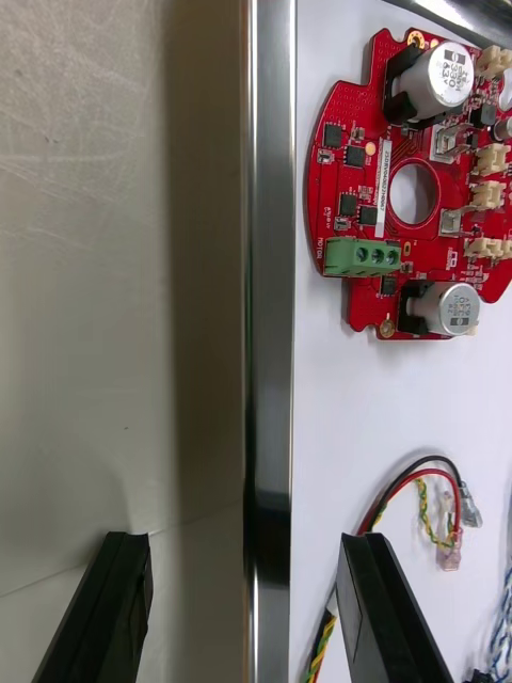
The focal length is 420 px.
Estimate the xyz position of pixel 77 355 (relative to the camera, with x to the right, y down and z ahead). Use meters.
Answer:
(-0.038, 0.003, 0.094)

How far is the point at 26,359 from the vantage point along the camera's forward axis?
0.09m

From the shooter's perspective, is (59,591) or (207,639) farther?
(207,639)

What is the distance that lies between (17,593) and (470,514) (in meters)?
0.18

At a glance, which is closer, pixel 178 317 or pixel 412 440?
pixel 178 317

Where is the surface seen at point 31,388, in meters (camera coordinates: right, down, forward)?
(-0.046, 0.010, 0.090)

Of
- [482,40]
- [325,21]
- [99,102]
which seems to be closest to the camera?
[99,102]

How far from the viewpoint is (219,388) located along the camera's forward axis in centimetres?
11.4

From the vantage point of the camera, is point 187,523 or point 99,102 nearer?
point 99,102

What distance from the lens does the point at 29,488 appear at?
0.304 feet

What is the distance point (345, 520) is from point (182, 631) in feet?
0.21

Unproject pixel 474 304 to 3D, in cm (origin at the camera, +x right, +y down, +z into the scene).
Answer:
(7.1, -1.1, 13.0)

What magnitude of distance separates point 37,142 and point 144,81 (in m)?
0.03

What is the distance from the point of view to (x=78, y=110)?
8.6 centimetres

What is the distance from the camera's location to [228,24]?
10.0 centimetres

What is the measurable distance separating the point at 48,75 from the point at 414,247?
10.9cm

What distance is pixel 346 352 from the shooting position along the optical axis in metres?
0.14

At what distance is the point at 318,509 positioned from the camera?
0.460 ft

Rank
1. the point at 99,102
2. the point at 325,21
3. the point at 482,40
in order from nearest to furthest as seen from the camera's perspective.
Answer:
the point at 99,102, the point at 325,21, the point at 482,40

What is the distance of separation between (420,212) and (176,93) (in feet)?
0.28

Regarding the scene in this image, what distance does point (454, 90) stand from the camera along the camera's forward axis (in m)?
0.11

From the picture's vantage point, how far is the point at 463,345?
0.17 m

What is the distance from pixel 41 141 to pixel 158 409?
0.06 m
